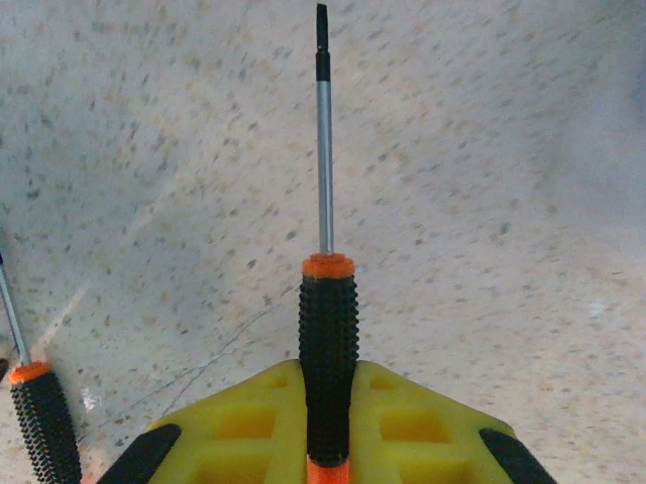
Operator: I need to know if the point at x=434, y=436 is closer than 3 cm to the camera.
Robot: No
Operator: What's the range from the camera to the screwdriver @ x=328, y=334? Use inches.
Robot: 3.3 in
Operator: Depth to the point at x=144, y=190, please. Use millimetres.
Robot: 143 mm
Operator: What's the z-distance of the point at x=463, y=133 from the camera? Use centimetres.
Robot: 16.8 cm
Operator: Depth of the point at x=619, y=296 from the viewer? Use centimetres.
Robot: 18.8 cm
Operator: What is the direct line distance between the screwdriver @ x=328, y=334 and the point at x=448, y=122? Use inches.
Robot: 4.7 in
